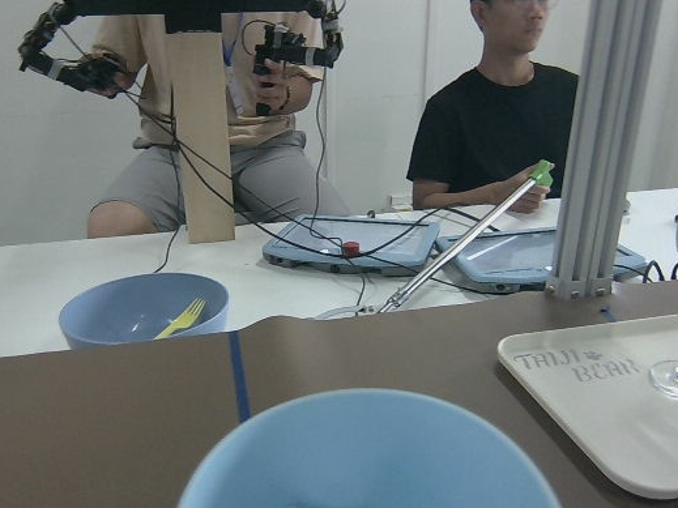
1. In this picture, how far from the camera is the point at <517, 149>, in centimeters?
155.5 centimeters from the camera.
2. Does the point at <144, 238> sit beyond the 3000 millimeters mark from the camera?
no
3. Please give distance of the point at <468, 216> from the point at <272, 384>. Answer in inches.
About 33.2 inches.
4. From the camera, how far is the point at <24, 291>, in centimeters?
I'd say 98.4 centimeters.
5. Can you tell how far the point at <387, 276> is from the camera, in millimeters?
1016 millimeters or so.
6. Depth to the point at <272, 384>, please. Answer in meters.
Approximately 0.541 meters.
